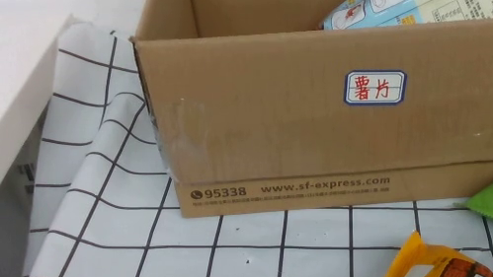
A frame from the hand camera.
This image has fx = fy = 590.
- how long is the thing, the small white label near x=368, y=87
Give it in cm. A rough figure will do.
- I'd say 4cm.
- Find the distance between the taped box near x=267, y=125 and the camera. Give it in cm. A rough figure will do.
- It's about 39cm away.
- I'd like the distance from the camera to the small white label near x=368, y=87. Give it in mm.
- Estimated at 378mm.
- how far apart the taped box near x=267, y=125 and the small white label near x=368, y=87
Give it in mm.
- 71mm
